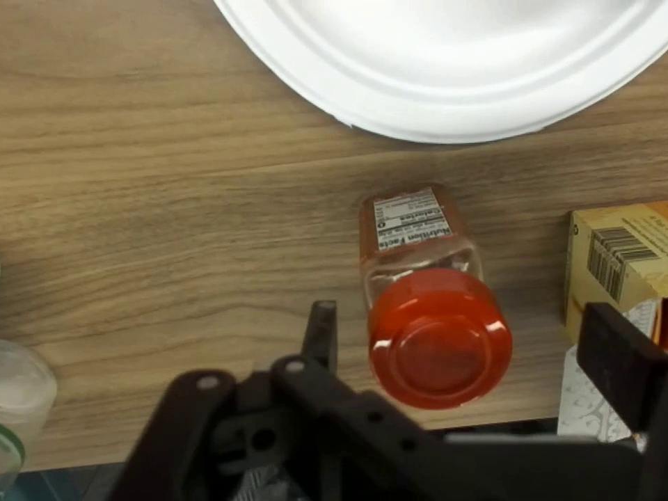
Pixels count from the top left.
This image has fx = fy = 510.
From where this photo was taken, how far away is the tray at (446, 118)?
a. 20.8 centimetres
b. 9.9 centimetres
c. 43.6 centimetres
a.
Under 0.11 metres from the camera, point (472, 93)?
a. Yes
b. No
b.
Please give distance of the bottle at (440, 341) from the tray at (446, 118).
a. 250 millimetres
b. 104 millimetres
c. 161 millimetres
b.
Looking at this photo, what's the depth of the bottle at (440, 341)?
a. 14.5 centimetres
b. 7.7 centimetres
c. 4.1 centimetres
a.
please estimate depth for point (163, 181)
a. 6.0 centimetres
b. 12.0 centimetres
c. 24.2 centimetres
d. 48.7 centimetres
c.
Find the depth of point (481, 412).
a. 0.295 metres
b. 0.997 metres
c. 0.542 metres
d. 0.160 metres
a.
